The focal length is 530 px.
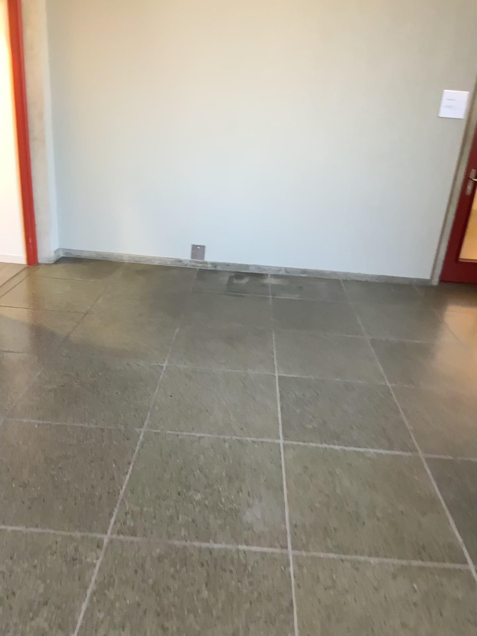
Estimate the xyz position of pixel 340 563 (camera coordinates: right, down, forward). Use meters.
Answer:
(0.38, 0.93, 1.94)

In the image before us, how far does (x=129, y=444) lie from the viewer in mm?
2480

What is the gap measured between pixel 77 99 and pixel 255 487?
147 inches

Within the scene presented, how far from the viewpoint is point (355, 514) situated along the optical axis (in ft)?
7.14

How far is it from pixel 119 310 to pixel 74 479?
186cm

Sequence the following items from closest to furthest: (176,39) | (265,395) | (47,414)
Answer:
(47,414) → (265,395) → (176,39)

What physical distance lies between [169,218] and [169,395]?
2418mm

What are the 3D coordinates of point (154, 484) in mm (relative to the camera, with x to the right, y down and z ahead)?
(-357, 742, 2252)

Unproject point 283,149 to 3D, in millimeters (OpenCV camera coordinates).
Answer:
(404, -1433, 4656)

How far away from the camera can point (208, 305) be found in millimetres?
4168

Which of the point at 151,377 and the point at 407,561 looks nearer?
the point at 407,561

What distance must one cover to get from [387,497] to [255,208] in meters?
3.15

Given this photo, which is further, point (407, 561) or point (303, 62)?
point (303, 62)

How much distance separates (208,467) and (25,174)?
3.26 m

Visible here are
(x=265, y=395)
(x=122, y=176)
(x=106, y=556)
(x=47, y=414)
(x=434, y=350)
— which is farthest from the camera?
(x=122, y=176)

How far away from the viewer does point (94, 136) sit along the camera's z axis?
466cm

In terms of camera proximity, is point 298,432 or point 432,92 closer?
point 298,432

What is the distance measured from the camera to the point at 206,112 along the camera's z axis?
15.0 feet

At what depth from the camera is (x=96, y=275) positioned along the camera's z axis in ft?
15.1

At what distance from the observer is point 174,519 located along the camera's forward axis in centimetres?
208

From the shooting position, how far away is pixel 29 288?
4.25m

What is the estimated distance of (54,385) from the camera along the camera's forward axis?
291 centimetres

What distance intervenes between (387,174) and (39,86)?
10.1 feet
